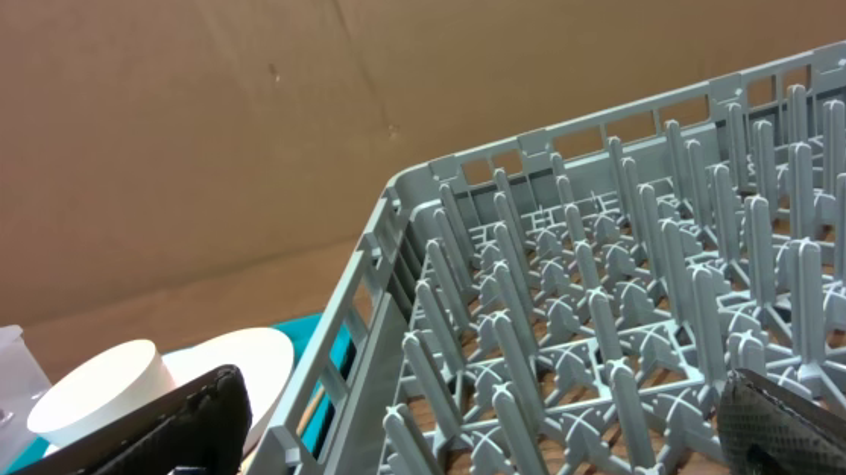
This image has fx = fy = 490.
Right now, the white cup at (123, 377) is 338 mm from the gripper tips.
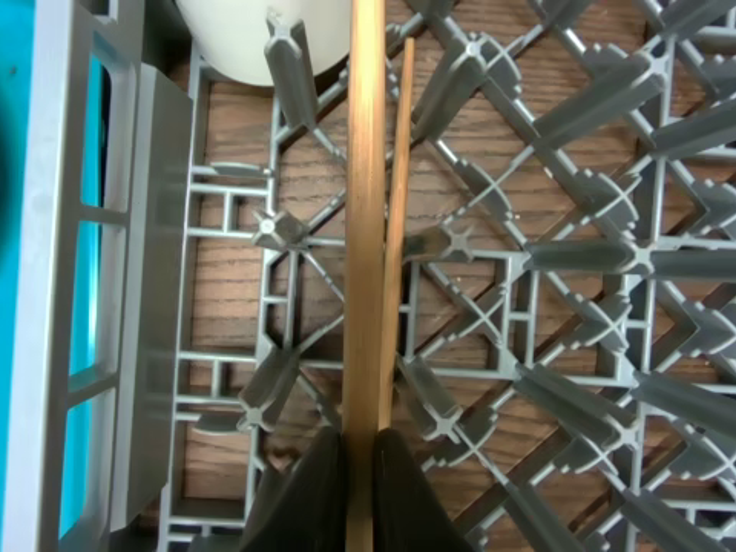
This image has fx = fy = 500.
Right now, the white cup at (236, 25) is 138 mm from the gripper tips.
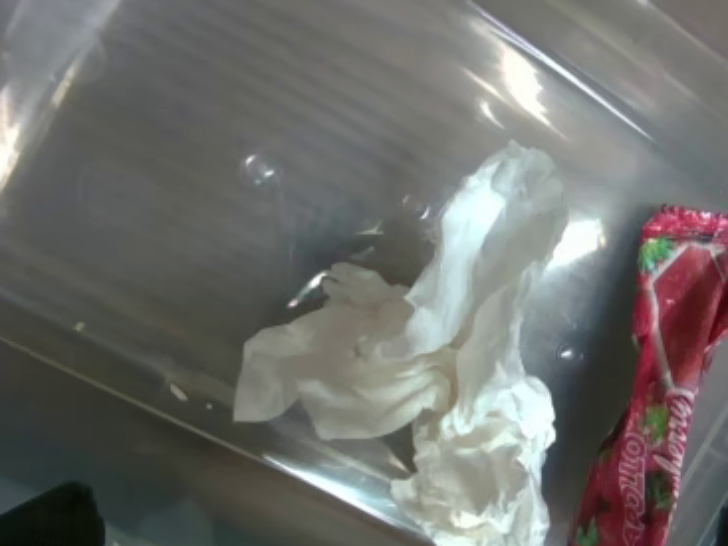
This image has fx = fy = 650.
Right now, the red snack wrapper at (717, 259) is 165 mm from the gripper tips.
